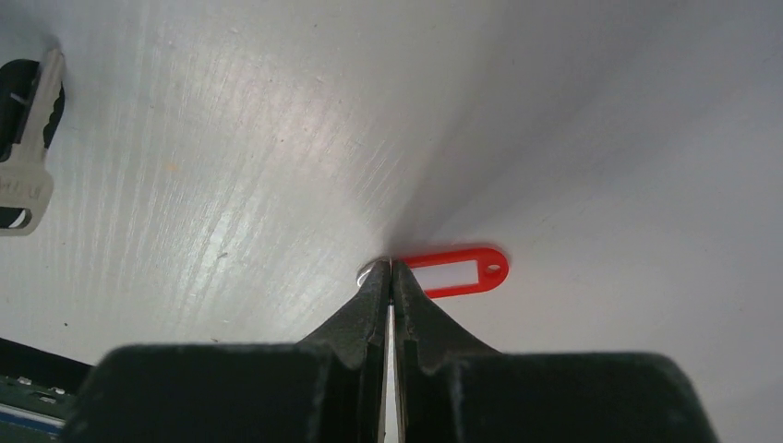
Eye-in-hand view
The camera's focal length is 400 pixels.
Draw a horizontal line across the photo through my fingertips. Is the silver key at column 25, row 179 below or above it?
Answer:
Above.
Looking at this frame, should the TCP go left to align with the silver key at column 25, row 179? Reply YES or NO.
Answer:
YES.
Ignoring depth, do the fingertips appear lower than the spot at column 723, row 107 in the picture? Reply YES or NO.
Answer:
YES.
